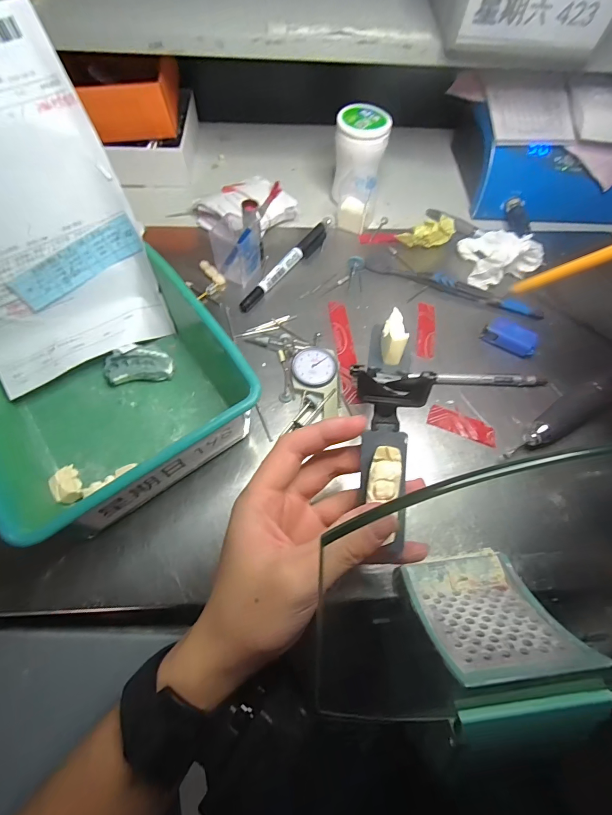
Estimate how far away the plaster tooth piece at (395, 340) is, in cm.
24.8
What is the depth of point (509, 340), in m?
0.335
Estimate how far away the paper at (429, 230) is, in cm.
39.9
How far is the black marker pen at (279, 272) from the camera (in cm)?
37.6
